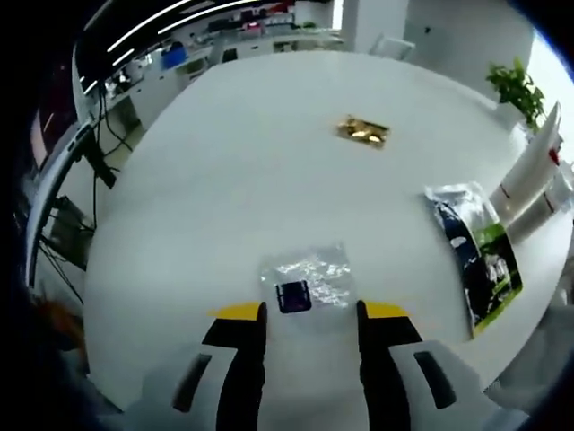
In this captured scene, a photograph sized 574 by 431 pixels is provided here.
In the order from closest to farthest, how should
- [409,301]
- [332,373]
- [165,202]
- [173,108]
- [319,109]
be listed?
[332,373] → [409,301] → [165,202] → [319,109] → [173,108]

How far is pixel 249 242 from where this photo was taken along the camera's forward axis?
148mm

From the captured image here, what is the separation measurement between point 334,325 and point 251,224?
10.4cm

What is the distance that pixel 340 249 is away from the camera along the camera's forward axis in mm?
145

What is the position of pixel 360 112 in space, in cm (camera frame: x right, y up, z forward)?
(8.6, 17.3, 25.9)

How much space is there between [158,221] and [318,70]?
0.525 m

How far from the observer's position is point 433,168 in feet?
0.641

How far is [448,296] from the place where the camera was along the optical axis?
11.8cm

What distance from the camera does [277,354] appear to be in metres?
0.105

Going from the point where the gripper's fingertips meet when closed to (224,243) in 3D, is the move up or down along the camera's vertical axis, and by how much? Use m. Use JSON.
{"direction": "up", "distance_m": 0.032}

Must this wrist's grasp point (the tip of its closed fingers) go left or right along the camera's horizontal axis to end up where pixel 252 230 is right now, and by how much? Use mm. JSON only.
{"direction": "left", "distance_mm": 42}

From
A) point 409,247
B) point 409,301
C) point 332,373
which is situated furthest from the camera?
point 409,247

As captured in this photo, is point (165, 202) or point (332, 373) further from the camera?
point (165, 202)

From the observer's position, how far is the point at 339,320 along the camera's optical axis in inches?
4.62

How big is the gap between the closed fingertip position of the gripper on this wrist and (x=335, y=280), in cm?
2.7

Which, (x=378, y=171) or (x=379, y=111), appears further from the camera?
(x=379, y=111)

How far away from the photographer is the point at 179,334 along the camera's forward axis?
10.6 cm

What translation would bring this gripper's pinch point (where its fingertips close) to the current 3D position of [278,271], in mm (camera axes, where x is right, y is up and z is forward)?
(-18, 13, 12)

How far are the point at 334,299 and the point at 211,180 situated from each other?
17.0cm

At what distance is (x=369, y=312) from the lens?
0.087 metres

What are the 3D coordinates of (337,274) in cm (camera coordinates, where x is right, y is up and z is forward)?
(2.3, -3.9, 13.4)

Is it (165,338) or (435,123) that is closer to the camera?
(165,338)

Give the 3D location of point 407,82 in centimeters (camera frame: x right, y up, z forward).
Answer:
(32.0, 43.7, 41.3)

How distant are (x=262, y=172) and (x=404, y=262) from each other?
0.521 ft

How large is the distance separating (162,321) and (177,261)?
5.7 centimetres

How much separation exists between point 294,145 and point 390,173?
4.50 inches

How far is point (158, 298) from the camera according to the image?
4.70 inches
